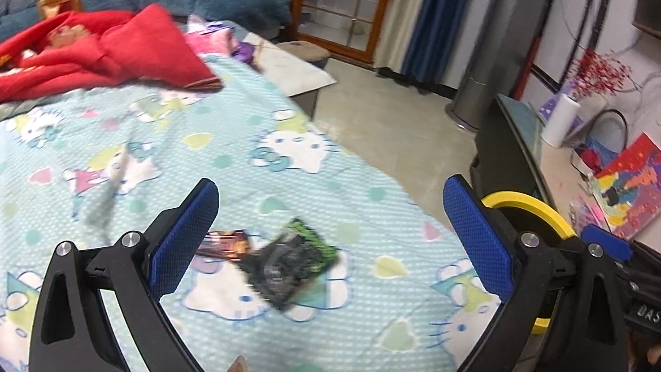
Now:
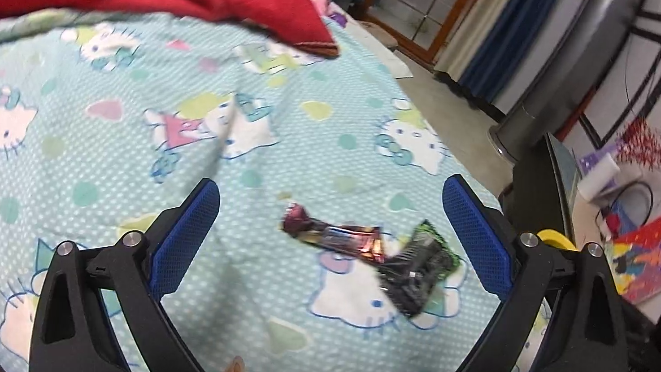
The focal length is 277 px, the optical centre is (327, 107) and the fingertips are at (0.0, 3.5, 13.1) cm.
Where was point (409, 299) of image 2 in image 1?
[271, 292]
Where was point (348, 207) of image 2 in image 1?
[217, 218]
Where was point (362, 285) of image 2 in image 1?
[230, 283]
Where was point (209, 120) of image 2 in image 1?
[108, 168]
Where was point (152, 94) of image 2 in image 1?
[69, 157]
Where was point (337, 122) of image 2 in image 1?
[214, 146]
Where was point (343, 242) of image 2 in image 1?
[206, 246]
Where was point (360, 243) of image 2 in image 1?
[221, 246]
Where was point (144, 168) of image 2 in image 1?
[67, 213]
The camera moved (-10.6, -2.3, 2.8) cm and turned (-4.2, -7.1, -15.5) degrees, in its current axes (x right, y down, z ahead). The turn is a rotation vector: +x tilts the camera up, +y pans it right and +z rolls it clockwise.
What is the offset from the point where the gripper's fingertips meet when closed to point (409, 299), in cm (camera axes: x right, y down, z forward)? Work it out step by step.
In image 1: (271, 292)
Lens distortion: too large to triangulate
Depth by eye ~ 14.6 cm
Right of the camera ~ 5.5 cm
Down from the camera ~ 12.8 cm
From the fingertips = (right, down, depth) - fingertips = (5.5, 12.8, 14.6) - (0.0, 3.5, 13.1) = (5.5, 9.3, 1.5) cm
If I closed now, would that point be between the fingertips? no
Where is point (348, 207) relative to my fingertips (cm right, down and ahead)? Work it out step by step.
In image 1: (217, 218)
Lens distortion: too large to triangulate
Depth by eye ~ 20.5 cm
Right of the camera ~ 1.6 cm
Down from the camera ~ 7.9 cm
From the fingertips = (right, down, depth) - fingertips = (1.6, 7.9, 20.5) - (0.0, 3.5, 13.1) = (1.6, 4.4, 7.4) cm
If I closed now, would that point be between the fingertips? no
